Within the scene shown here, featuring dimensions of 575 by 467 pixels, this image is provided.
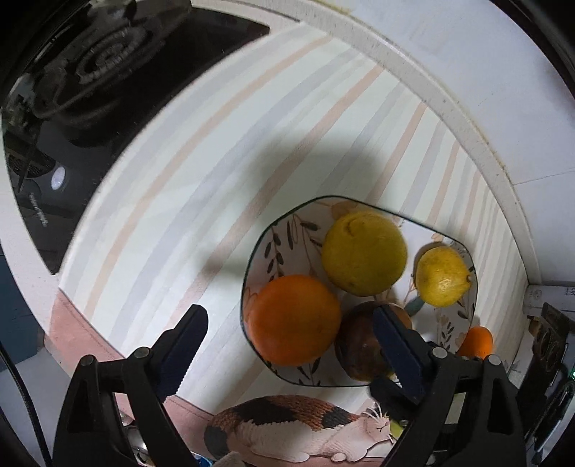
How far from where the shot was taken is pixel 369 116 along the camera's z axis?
208mm

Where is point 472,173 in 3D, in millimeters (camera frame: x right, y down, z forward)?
(288, -111, 244)

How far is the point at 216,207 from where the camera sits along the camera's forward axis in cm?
17.6

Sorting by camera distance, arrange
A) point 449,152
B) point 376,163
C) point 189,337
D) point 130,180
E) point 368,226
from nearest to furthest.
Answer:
point 189,337, point 368,226, point 130,180, point 376,163, point 449,152

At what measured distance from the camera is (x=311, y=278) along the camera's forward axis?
0.471ft

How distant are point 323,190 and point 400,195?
3.54 inches

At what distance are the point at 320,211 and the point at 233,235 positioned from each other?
7.3 centimetres

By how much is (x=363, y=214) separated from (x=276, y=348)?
102 mm

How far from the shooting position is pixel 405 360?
0.241ft

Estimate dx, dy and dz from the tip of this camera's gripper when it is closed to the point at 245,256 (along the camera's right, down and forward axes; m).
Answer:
(-0.035, -0.025, 0.049)

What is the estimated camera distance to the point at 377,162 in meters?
0.207

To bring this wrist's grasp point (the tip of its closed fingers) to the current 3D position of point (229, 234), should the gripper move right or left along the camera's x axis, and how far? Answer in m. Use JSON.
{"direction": "left", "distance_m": 0.049}

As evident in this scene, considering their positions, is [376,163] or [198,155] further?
[376,163]

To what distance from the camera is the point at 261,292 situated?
13.5 centimetres

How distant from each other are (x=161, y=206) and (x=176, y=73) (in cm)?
15.8

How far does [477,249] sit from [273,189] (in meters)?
0.302

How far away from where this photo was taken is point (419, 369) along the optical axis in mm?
62

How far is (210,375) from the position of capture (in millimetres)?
168

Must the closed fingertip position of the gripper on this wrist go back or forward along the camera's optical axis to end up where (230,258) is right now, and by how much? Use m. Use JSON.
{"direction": "forward", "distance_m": 0.046}

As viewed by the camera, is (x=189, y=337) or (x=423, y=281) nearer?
(x=189, y=337)

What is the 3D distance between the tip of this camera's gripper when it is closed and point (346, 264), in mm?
42

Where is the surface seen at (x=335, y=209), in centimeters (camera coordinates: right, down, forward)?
(3.7, -2.8, 17.2)

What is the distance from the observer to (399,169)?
21.2 centimetres

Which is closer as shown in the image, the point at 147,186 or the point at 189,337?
the point at 189,337

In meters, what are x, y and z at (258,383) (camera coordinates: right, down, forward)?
(-0.028, 0.131, 0.177)

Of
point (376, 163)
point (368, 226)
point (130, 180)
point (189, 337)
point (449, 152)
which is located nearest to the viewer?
point (189, 337)

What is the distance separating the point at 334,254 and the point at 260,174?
9.7 cm
